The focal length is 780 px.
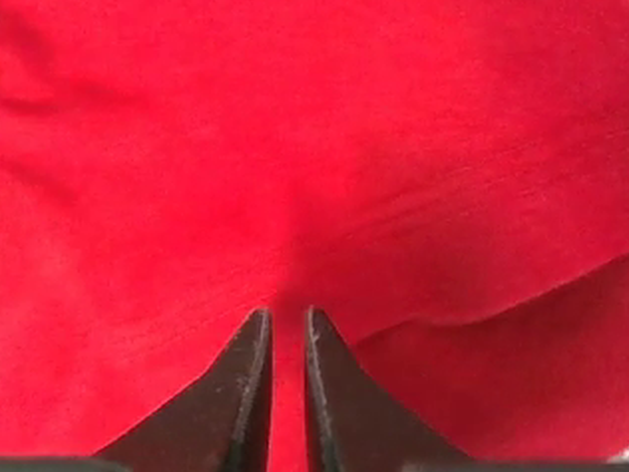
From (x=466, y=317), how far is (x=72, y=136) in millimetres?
101

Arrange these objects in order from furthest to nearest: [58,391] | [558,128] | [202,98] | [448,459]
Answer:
[58,391] > [202,98] > [558,128] > [448,459]

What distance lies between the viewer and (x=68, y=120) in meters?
0.185

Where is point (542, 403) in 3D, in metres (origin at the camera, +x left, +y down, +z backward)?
(-0.046, 0.034, -0.159)

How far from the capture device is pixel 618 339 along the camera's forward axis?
15.4cm

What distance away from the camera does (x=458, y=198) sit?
156 mm

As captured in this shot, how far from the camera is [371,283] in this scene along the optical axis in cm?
16.5

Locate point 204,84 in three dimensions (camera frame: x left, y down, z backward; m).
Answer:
(0.025, -0.034, -0.174)

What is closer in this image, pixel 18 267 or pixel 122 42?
pixel 122 42

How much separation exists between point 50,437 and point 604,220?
0.475 feet

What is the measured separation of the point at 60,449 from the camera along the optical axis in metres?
0.201

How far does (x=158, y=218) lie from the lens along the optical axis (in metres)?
0.181

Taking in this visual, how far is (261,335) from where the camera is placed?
129mm

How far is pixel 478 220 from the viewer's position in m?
0.155

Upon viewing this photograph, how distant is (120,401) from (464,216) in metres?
0.096

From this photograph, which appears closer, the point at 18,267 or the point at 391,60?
the point at 391,60

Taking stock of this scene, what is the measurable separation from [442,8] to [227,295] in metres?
0.077

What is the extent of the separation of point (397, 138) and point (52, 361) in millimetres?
106

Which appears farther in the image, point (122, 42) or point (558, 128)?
point (122, 42)

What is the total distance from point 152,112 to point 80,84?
0.067ft

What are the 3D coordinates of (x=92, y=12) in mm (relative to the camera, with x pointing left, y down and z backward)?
(52, -52, -181)

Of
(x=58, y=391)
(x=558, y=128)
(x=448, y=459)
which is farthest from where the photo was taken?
(x=58, y=391)

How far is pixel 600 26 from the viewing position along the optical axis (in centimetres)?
14.6
